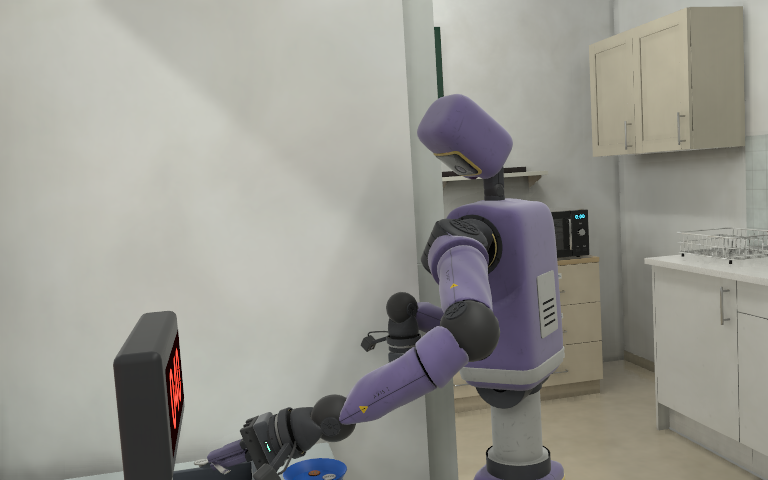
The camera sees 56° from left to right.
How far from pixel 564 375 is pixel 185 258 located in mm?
3280

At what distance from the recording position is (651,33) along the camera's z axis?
3.944 meters

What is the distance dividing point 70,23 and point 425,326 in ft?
3.015

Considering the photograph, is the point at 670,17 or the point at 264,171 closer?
the point at 264,171

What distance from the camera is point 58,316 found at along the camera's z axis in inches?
56.27

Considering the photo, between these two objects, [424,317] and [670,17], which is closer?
[424,317]

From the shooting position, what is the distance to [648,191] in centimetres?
466.8

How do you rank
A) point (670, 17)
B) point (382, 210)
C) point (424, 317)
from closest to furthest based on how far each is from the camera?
point (424, 317)
point (382, 210)
point (670, 17)

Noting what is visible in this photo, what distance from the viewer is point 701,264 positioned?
3322 mm

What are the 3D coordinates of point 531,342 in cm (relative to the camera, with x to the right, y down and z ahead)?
(25.3, 17.6, 122.8)

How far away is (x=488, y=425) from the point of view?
3.963 meters

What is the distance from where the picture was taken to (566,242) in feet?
13.919

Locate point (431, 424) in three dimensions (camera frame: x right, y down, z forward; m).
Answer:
(0.112, 0.437, 1.693)

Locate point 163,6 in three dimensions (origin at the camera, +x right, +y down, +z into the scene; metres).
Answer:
(-0.441, -0.467, 1.431)

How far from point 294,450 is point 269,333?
0.597 meters

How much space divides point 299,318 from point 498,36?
144.04 inches

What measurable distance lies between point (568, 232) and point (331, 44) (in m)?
3.008

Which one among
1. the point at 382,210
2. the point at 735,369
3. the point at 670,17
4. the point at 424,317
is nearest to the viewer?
the point at 424,317

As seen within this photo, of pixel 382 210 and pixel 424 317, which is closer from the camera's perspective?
pixel 424 317

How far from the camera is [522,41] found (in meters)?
4.771

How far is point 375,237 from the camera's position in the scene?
1.561 metres

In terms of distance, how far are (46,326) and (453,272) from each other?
0.868 meters

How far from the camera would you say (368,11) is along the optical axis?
1.522 m
